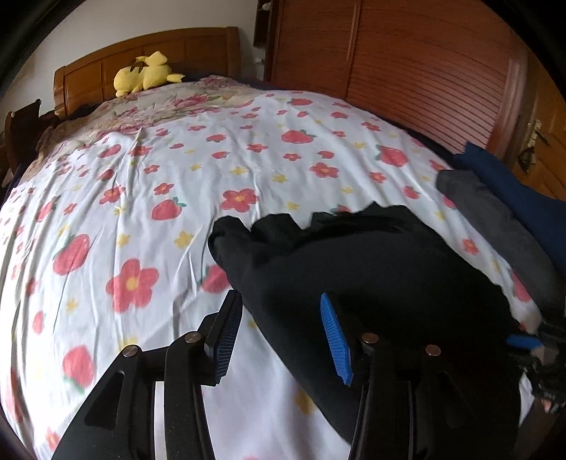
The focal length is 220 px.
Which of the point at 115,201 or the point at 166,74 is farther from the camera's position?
the point at 166,74

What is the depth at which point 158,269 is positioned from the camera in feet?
0.708

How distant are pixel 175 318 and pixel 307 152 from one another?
1.173 ft

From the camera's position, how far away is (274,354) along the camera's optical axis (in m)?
0.171

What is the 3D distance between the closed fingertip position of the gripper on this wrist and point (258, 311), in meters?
0.028

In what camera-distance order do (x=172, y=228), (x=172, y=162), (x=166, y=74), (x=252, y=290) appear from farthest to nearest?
(x=166, y=74) → (x=172, y=162) → (x=172, y=228) → (x=252, y=290)

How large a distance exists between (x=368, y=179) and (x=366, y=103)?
72.1 centimetres

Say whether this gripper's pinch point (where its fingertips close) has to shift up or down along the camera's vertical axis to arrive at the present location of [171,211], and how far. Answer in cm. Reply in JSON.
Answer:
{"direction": "up", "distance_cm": 7.7}

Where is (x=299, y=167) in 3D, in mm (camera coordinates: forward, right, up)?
(363, 35, 125)

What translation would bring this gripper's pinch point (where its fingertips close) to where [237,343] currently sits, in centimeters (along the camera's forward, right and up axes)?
(4.4, -3.5, -5.2)

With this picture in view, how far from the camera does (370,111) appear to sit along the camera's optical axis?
31.73 inches

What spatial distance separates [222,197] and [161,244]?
0.106m

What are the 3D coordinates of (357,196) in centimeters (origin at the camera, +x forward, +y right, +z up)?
(32.2, 12.0, 6.9)

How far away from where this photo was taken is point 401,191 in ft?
1.128

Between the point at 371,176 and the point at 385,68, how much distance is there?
2.318ft

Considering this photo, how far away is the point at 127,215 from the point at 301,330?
11.21 inches

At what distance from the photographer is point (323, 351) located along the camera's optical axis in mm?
124

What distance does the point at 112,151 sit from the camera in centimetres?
41.2

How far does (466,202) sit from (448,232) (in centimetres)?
8.2

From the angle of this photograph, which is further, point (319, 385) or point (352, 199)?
point (352, 199)

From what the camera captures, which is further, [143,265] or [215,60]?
[215,60]

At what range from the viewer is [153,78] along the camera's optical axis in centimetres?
88.0

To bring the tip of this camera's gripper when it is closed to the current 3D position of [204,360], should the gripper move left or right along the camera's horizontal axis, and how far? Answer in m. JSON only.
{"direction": "left", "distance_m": 0.026}

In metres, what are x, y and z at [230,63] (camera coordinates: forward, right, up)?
(1.174, -0.335, 1.254)

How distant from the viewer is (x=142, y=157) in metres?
0.382

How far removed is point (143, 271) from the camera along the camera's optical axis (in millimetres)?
211

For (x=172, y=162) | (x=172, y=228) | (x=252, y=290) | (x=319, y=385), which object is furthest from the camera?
(x=172, y=162)
